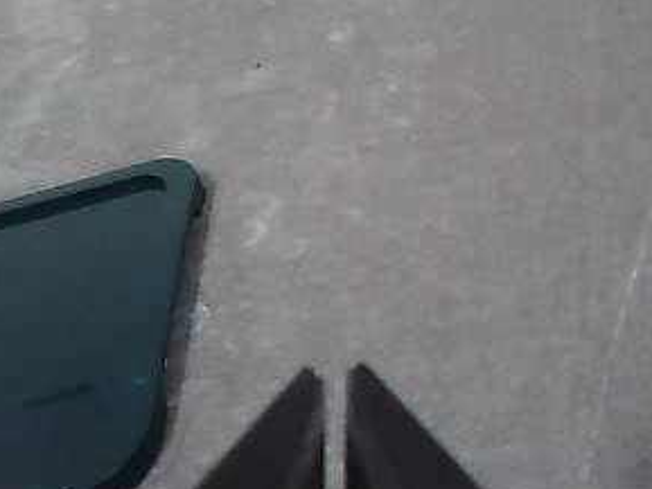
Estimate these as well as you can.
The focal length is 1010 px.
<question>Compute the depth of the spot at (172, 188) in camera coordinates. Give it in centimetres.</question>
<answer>around 38.7 centimeters</answer>
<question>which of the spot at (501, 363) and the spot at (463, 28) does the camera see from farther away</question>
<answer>the spot at (463, 28)</answer>
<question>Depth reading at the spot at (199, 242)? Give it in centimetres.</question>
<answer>around 36.7 centimeters</answer>
